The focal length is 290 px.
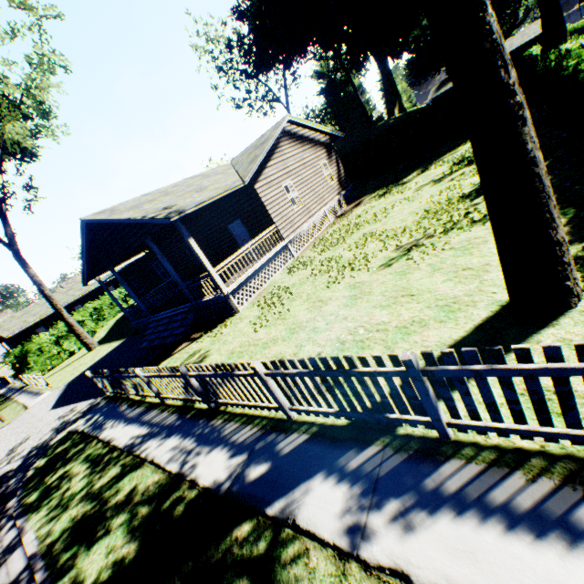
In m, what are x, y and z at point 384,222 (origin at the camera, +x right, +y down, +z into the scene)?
(4.06, -3.06, 12.80)

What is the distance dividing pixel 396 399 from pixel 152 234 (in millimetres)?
12046

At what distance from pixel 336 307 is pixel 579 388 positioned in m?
5.20

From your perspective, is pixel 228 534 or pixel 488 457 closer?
pixel 488 457

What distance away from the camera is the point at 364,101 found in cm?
6775

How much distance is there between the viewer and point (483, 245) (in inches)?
270

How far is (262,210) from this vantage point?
49.2 feet

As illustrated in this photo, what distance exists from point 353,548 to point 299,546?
631mm

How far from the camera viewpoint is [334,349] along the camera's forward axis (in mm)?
6289

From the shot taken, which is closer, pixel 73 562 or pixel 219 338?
pixel 73 562

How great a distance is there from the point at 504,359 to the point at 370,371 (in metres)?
1.35

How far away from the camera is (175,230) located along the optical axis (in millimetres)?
17484

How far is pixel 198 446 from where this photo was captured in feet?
18.6

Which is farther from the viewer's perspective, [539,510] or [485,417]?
[485,417]

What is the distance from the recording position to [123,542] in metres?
4.53

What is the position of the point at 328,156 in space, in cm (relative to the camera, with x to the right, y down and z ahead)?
(254, -956, 2061)

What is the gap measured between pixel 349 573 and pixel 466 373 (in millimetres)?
2190

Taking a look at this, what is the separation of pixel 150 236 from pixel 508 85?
1258 centimetres

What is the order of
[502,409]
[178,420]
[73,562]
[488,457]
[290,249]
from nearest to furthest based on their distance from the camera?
[488,457] → [502,409] → [73,562] → [178,420] → [290,249]

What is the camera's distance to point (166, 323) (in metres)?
15.6

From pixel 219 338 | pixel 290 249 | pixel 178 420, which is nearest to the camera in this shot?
pixel 178 420

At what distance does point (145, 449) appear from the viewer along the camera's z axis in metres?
6.57

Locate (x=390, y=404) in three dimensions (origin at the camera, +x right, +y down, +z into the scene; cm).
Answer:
(125, 143, 371)
